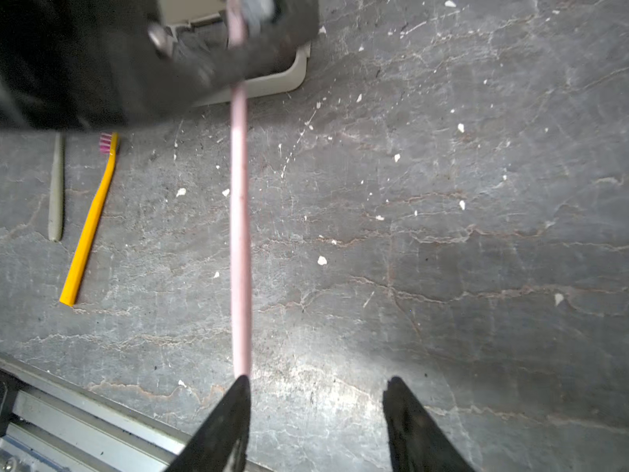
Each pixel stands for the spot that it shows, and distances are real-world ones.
The segment joining the spot at (24, 402) and the spot at (120, 212) has a length of 8 inches.
In the real scene, the spot at (151, 290) and the spot at (114, 212) are separated by 4 inches, point to point.
The depth of the spot at (281, 343) is 8 inches.
The spot at (320, 125) has a depth from the camera of 9 inches.
Straight-line distance, the spot at (258, 206) to the spot at (281, 343): 4 inches.
